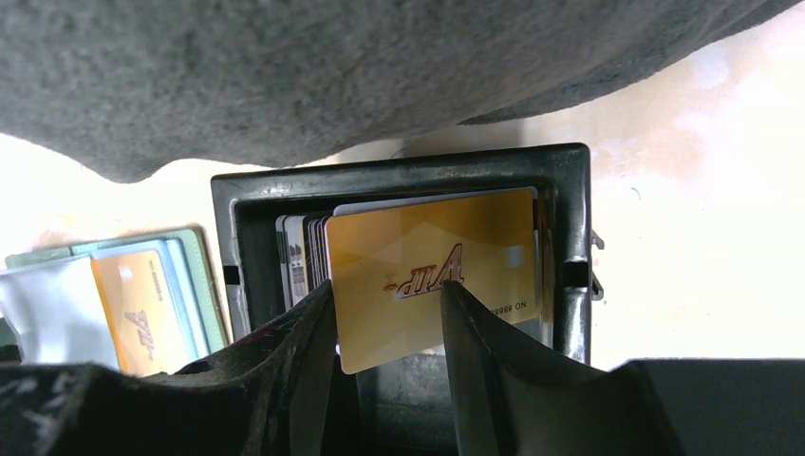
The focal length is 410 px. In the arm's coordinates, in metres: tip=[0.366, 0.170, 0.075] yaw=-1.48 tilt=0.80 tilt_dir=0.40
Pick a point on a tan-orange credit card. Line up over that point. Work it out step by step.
Tan-orange credit card: pixel (401, 249)
Where the gripper would land: (391, 287)
Error right in the picture ~ 0.008 m
Error up in the picture ~ 0.017 m
Picture right, in the arm's axes = (cos(yaw), sin(yaw)) = (cos(-1.48), sin(-1.48)) = (0.091, -0.996)
Picture up, in the arm's axes = (-sin(yaw), cos(yaw)) = (0.996, 0.091)
Move = error right * picture right + error up * picture up = 0.008 * (0.091, -0.996) + 0.017 * (0.996, 0.091) = (0.018, -0.006) m
Target = tip + move = (0.366, 0.170) + (0.018, -0.006) = (0.384, 0.164) m
Length of the move = sqrt(0.018**2 + (-0.006)**2) = 0.019 m
Lined up before moving (within 0.02 m)? 0.019 < 0.02, so yes
